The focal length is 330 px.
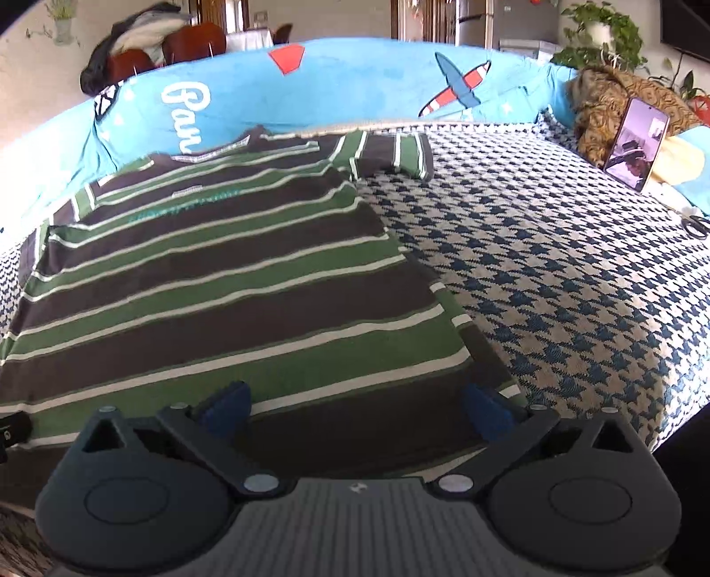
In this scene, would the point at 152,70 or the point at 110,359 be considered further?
the point at 152,70

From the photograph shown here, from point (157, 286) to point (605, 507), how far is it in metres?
0.281

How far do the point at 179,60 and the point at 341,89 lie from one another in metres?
1.534

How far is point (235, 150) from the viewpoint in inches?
16.87

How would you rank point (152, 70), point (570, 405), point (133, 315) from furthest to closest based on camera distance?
point (152, 70) > point (133, 315) > point (570, 405)

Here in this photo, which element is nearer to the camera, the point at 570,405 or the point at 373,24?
the point at 570,405

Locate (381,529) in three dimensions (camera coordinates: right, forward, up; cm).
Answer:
(0.4, 4.6, -3.7)

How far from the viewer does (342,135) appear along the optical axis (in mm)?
451

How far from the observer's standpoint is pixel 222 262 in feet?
0.804

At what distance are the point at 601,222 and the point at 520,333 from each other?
8.69 inches

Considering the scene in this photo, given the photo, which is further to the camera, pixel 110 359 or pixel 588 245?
pixel 588 245

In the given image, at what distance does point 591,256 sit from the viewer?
0.773ft

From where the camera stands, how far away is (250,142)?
439 millimetres

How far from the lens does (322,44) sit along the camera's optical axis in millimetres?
439

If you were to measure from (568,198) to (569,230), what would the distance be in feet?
0.287

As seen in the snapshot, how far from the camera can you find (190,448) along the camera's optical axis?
2.68 inches

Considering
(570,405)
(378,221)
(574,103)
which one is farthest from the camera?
(574,103)

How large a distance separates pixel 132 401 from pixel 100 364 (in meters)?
0.051

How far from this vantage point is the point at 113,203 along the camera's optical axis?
1.142 feet

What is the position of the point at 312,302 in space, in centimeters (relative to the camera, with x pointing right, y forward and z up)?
(-2.8, 20.4, 0.3)

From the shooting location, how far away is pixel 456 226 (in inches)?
10.74

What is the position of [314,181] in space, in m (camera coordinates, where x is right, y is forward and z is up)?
(-0.045, 0.331, 0.134)

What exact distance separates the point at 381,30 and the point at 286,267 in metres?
4.478
